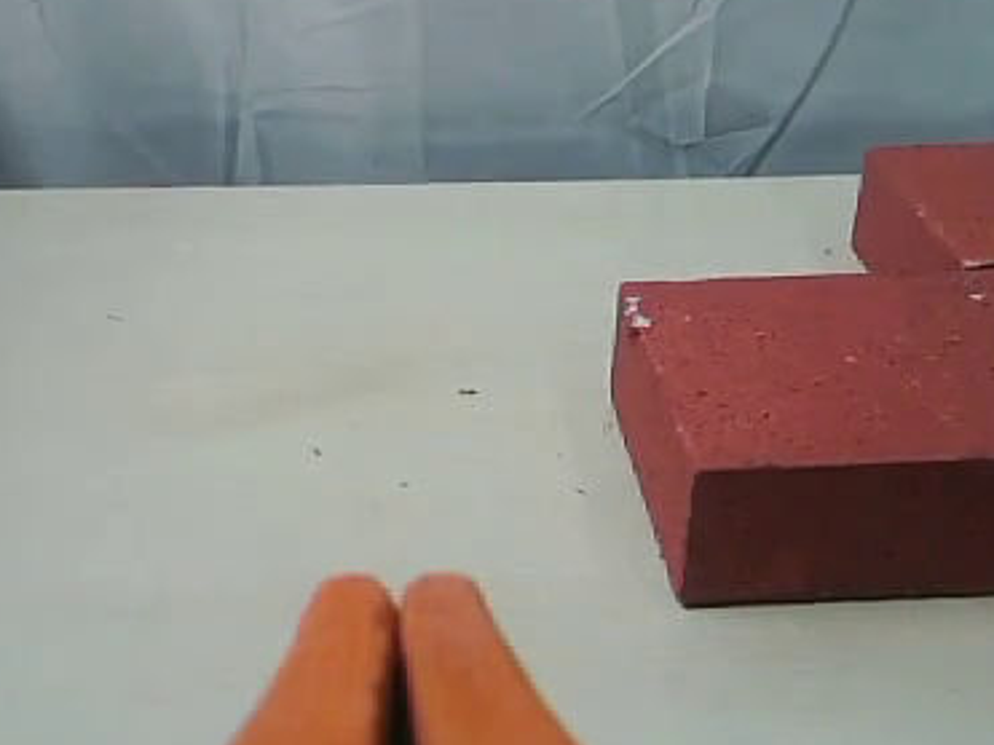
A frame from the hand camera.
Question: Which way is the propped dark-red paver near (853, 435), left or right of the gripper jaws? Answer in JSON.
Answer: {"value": "right"}

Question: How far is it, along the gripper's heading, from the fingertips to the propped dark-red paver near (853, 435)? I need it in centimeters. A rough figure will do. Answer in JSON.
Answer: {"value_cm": 26}

